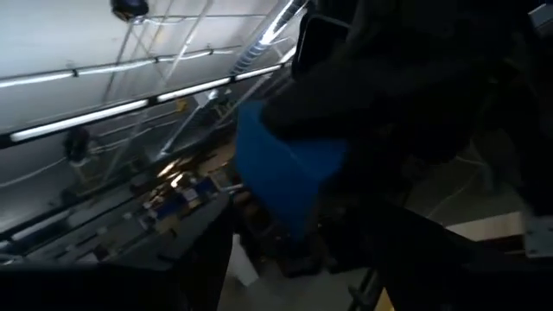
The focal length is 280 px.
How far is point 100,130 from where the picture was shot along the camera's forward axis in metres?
3.844

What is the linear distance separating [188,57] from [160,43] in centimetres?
56.3

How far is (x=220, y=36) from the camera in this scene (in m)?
3.858

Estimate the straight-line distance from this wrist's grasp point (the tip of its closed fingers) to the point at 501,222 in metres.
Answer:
0.694

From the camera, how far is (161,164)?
486.2 cm

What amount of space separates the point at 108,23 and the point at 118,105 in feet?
2.464

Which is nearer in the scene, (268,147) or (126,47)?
(268,147)

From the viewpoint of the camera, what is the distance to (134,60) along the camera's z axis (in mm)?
3173

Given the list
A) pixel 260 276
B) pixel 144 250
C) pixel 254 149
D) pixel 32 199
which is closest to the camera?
pixel 144 250

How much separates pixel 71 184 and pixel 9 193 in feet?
2.728

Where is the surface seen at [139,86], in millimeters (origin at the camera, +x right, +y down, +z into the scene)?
(-1826, -939, 3654)

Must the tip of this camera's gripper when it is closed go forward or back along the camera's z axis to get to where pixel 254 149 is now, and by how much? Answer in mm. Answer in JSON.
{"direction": "back", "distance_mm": 26}

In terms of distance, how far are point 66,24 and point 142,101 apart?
816mm

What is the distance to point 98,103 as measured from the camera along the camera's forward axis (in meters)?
3.399

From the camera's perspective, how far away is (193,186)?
4837 millimetres

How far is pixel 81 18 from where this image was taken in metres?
2.328

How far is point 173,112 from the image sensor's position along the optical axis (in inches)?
183.58

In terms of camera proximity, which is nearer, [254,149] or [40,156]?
[254,149]

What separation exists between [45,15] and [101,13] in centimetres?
41.3

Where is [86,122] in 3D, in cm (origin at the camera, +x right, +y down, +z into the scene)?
(-165.1, -31.0, 238.6)

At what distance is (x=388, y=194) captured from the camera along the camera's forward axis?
0.121 meters

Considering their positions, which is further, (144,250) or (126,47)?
(126,47)

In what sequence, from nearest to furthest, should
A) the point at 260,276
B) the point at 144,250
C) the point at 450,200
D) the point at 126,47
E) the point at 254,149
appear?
the point at 144,250, the point at 254,149, the point at 450,200, the point at 126,47, the point at 260,276

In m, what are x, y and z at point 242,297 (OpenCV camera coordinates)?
(-0.423, 1.634, 3.261)

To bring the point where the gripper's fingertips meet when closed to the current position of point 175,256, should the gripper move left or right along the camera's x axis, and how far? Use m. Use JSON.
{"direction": "left", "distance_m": 0.032}

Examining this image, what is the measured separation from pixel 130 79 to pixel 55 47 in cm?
100.7

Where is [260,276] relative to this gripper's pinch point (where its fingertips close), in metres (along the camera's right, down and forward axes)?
(-0.238, 1.476, 3.429)
